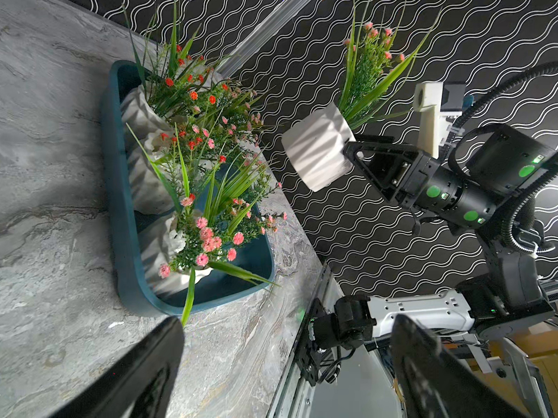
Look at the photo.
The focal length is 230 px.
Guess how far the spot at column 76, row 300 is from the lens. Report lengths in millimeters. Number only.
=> 251
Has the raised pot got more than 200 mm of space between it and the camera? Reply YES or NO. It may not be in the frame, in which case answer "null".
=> YES
